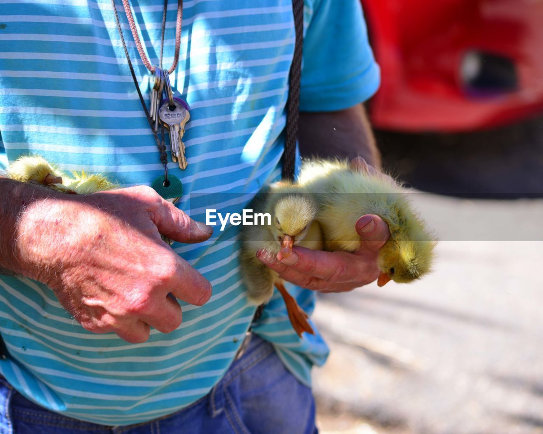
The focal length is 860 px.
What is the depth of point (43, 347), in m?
0.623
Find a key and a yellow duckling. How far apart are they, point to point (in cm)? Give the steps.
Key: pixel (182, 129), depth ≈ 61.3 cm
Yellow duckling: pixel (279, 244), depth ≈ 67.1 cm
Offset in the image plane ≈ 10.9 cm
Depth offset = 67.1 - 61.3 = 5.8 cm
Distance = √(offset in the image plane² + depth offset²) = √(10.9² + 5.8²) = 12.3 cm
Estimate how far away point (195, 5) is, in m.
0.629
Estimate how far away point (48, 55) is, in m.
0.580
